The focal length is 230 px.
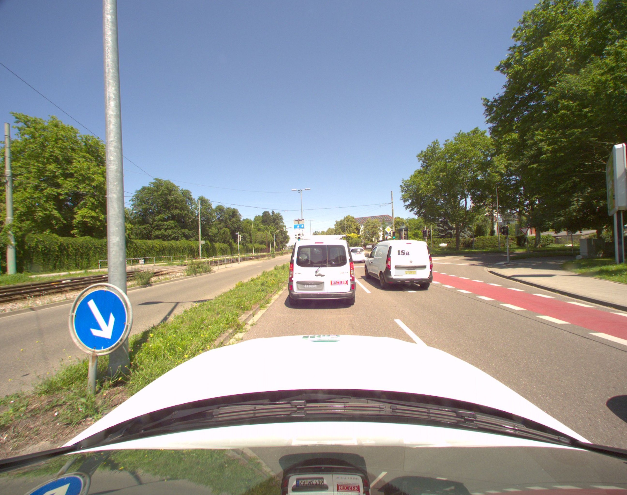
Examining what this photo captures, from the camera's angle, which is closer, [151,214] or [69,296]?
[69,296]

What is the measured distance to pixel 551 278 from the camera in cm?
930

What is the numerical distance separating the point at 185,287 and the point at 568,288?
13886 millimetres

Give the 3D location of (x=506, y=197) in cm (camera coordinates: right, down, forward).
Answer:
(3086, -789, 3836)

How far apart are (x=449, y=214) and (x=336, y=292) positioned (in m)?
42.8

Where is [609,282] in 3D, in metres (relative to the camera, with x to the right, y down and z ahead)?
(9.86, 1.23, 7.93)

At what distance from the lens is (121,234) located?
25.9m

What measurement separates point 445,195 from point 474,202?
33.9 ft

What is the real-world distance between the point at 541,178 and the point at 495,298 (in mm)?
18316

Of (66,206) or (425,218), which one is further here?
(425,218)

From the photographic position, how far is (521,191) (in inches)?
1521

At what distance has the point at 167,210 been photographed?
42106mm

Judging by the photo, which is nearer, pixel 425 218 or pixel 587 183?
pixel 587 183

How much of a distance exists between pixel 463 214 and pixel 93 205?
48446 mm

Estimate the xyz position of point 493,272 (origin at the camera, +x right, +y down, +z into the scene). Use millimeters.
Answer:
(9728, 1469, 12985)

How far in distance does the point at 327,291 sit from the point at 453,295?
4.23 meters

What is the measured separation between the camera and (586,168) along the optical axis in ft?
49.1

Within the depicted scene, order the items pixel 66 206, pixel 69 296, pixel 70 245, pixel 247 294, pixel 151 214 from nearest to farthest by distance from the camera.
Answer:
pixel 247 294, pixel 69 296, pixel 70 245, pixel 66 206, pixel 151 214

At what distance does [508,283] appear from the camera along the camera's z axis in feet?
30.4

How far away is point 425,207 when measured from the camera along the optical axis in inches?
1729

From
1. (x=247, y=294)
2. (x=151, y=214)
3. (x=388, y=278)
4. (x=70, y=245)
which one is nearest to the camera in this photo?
(x=247, y=294)

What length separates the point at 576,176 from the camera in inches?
625

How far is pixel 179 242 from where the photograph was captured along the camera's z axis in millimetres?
37333
